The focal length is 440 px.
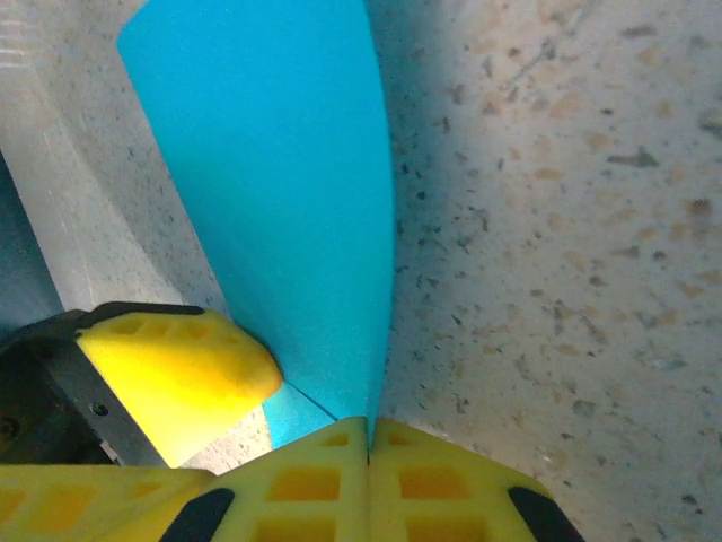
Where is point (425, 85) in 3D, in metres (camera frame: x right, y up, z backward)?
(0.010, 0.031, -0.071)

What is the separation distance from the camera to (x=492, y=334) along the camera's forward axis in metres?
0.08

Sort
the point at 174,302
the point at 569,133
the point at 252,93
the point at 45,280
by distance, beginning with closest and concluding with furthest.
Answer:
the point at 569,133 → the point at 252,93 → the point at 174,302 → the point at 45,280

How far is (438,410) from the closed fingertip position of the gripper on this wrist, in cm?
1.6

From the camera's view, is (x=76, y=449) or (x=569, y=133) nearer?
(x=569, y=133)

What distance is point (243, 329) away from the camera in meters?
0.16

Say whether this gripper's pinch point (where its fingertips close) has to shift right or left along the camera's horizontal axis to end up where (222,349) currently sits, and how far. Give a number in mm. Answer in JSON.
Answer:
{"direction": "left", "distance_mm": 44}

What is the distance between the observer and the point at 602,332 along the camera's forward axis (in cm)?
6.3

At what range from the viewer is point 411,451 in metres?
0.07

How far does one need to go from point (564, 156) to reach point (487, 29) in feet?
0.07

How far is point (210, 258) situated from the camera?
0.16 meters

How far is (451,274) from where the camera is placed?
0.08 m

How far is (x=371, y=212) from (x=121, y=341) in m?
0.10

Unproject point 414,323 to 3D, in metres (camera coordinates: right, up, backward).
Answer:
(0.011, -0.010, -0.092)

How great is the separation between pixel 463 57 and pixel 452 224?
0.03 metres

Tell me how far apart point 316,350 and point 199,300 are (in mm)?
86

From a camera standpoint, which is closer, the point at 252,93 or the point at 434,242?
the point at 434,242

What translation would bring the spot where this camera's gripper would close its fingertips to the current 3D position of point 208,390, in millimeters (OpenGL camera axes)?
(-49, -1, -44)

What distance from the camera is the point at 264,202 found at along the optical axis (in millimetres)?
117

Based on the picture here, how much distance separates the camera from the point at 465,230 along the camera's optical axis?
2.95 inches

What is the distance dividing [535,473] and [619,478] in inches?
0.62

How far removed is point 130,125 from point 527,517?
194 mm

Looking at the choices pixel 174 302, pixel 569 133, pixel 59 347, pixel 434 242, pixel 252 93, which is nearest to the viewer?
pixel 569 133

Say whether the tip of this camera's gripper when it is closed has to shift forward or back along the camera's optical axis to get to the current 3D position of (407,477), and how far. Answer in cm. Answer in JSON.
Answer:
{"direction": "back", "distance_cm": 2.1}

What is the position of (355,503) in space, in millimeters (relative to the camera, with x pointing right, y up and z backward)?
(-1, -31, -60)

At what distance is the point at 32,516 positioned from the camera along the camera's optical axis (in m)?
0.08

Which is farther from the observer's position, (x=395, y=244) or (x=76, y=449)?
(x=76, y=449)
